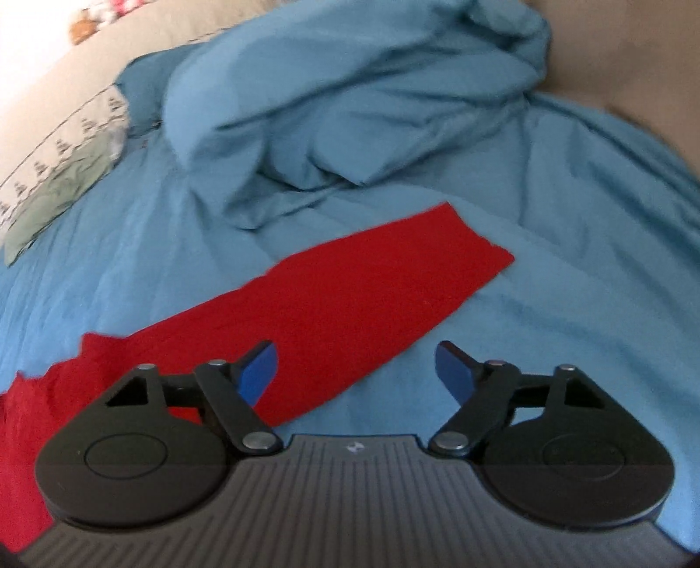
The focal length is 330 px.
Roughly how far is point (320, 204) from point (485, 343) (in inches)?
7.63

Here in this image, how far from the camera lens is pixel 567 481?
4.1 centimetres

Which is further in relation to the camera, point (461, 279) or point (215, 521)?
point (461, 279)

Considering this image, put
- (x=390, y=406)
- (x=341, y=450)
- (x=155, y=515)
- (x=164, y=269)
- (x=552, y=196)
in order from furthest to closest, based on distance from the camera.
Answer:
(x=164, y=269) > (x=552, y=196) > (x=390, y=406) > (x=341, y=450) > (x=155, y=515)

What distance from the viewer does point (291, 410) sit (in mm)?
167

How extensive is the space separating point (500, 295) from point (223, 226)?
0.270 m

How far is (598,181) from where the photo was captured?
23.5 cm

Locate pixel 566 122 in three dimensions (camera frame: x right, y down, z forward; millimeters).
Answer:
(235, -177, 279)

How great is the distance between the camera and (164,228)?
0.374 metres

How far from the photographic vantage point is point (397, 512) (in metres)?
0.041

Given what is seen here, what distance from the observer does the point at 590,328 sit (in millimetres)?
149

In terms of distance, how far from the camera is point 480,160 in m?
0.287

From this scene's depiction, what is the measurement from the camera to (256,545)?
0.033 m

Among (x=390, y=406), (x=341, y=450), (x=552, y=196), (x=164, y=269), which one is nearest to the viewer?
(x=341, y=450)

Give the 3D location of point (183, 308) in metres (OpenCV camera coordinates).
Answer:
(-0.153, 0.025, 0.259)

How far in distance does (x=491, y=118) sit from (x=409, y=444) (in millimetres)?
351

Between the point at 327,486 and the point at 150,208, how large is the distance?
54.6cm

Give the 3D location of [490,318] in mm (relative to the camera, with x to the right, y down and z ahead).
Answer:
(76, 22, 175)

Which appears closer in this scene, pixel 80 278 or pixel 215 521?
pixel 215 521

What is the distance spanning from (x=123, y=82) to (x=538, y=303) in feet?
4.579

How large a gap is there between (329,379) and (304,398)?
0.058ft

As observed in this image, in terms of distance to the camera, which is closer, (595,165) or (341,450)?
(341,450)

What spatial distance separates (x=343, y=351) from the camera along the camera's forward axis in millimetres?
183
